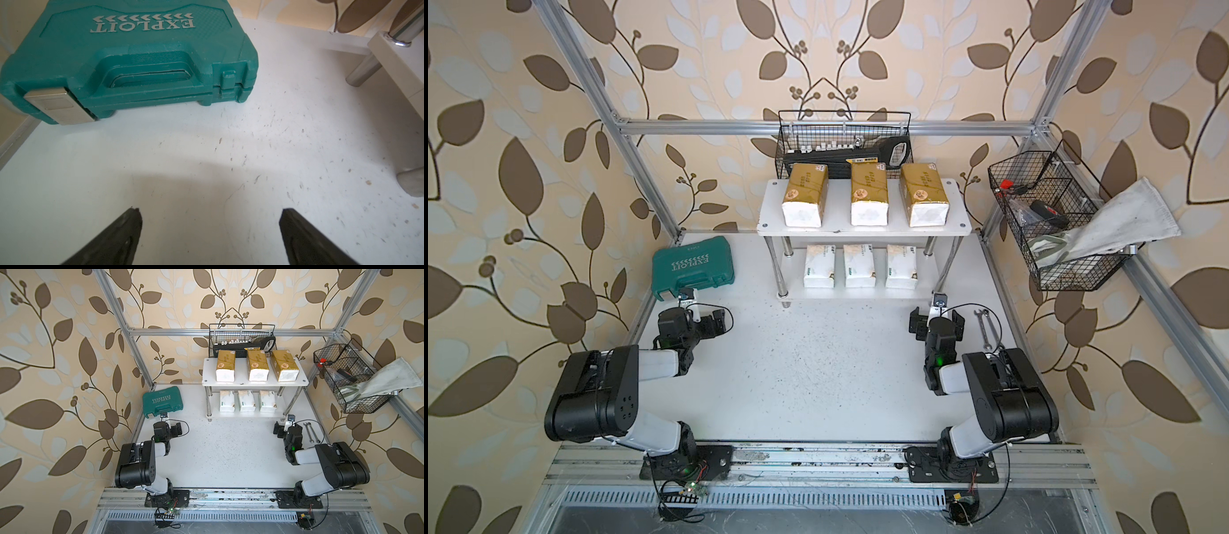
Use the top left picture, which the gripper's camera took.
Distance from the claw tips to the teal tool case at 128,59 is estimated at 165 millimeters.
